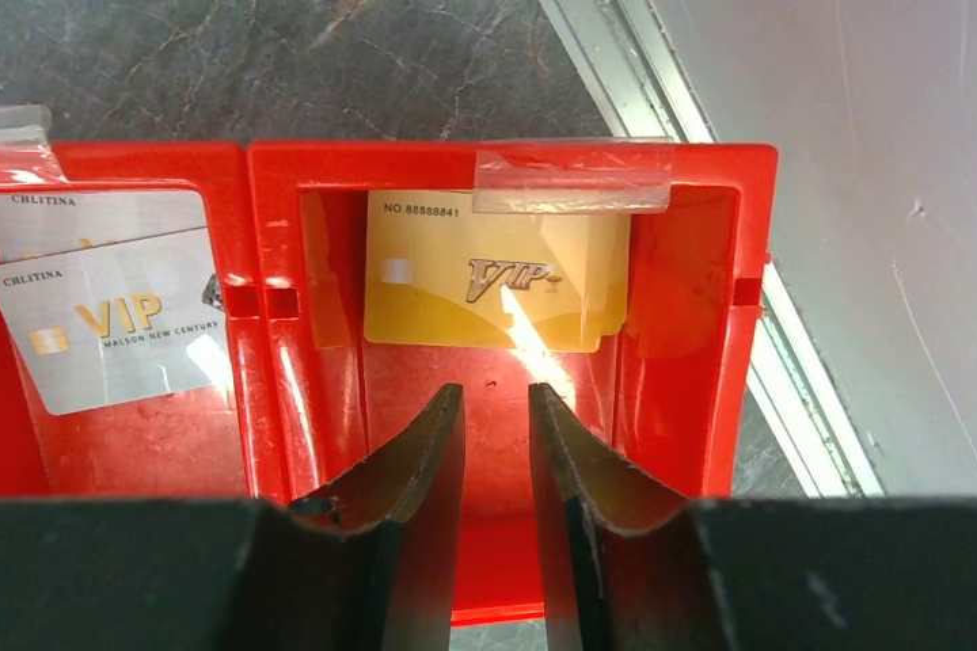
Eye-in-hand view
If this picture were projected onto a screen, which side would the white card at (x=114, y=319) be on for the audience in front: right or left? -> left
From the point of view of a person staring straight into this camera, is the red tray at (x=654, y=389) toward their right or left? -> left
If a text caption were centered exactly between the gold card at (x=490, y=281) and the white card at (x=114, y=319), on which side of the caption would the white card at (x=114, y=319) be: left or right? -> left
If the robot was trying to centre the red tray at (x=654, y=389), did its aim overshoot to the left? -> yes
